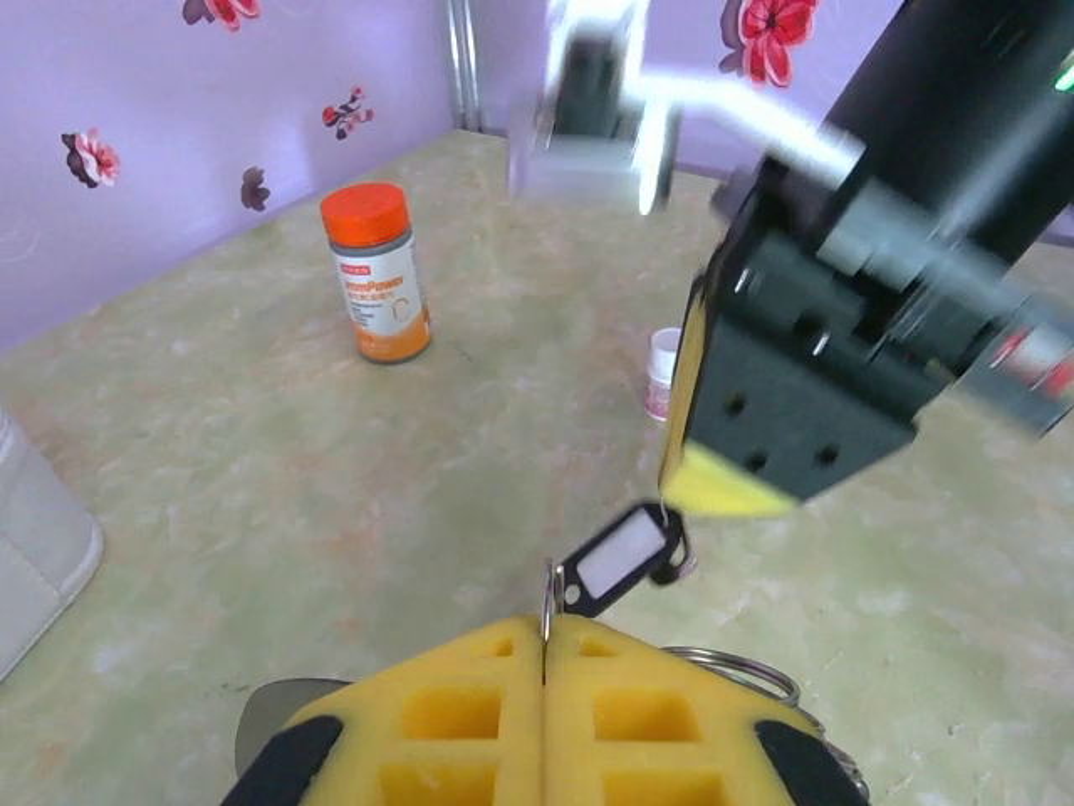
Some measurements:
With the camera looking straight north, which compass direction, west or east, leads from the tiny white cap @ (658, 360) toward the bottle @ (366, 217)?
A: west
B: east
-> A
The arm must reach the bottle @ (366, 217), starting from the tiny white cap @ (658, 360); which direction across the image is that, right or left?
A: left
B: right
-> A
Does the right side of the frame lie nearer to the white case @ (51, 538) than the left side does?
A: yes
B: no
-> B
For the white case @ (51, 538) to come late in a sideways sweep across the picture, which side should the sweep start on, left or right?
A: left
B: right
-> B
